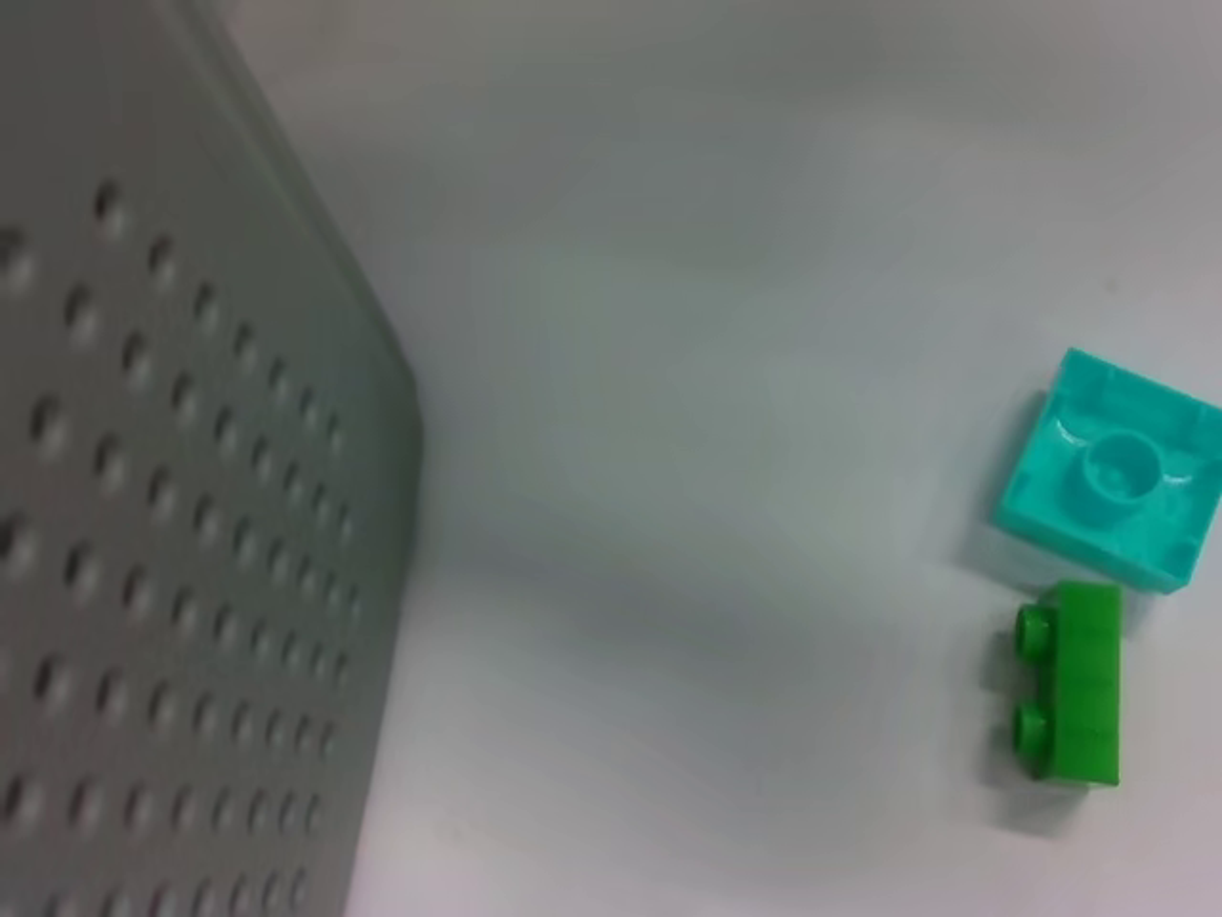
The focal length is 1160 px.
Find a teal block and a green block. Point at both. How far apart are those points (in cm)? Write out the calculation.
Teal block: pixel (1112, 472), depth ≈ 19.9 cm
Green block: pixel (1066, 682), depth ≈ 18.4 cm
Difference across the image ≈ 3.6 cm
Depth difference = 19.9 - 18.4 = 1.5 cm
Straight-line distance = √(difference across the image² + depth difference²) = √(3.6² + 1.5²) = 3.9 cm
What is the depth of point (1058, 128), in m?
0.228
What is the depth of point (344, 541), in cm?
17.2
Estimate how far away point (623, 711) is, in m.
0.205
